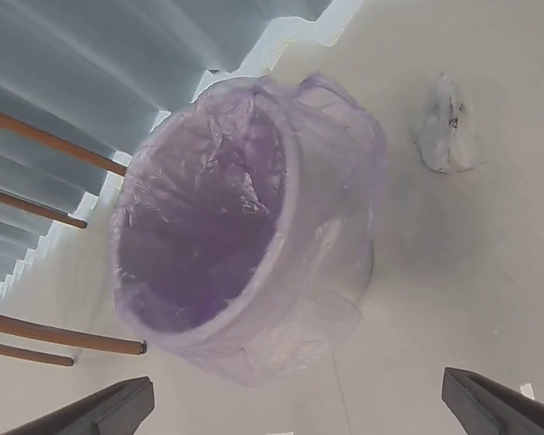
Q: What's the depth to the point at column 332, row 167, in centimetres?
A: Close to 21.5 cm.
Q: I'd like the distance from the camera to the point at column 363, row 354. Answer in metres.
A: 0.358 m from the camera.
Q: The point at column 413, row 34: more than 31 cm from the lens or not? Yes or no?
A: yes
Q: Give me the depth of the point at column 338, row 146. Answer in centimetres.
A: It's about 22.1 cm away.
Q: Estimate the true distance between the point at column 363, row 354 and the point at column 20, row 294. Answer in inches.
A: About 61.0 in.
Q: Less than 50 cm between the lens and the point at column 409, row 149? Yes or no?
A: yes
